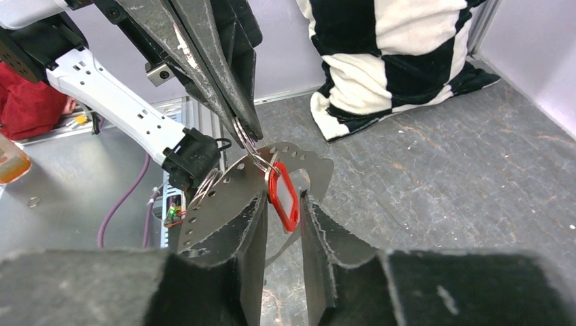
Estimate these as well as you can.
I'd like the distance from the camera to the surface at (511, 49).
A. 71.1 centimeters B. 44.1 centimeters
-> A
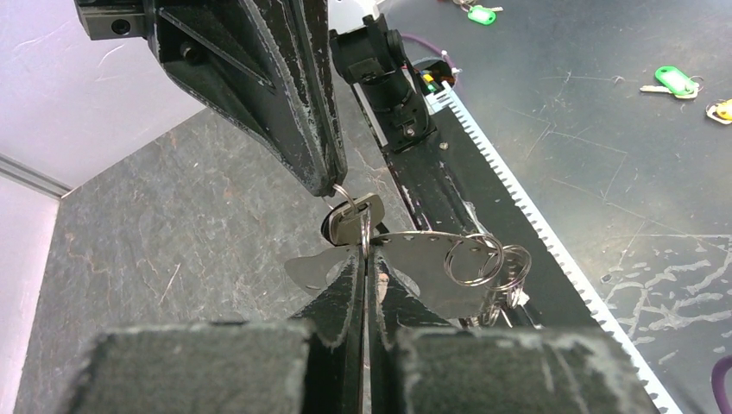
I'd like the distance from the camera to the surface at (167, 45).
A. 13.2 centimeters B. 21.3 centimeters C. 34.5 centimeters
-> A
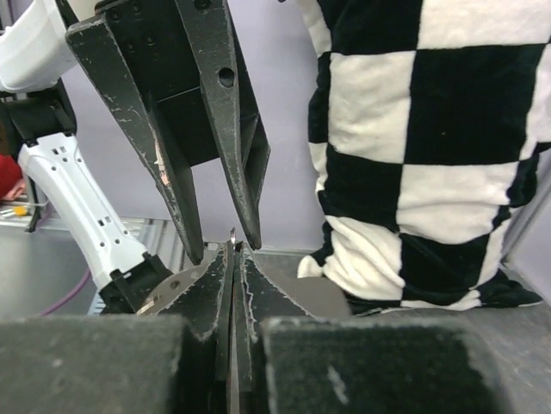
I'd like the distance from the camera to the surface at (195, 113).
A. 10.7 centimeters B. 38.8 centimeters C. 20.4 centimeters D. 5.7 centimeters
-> C
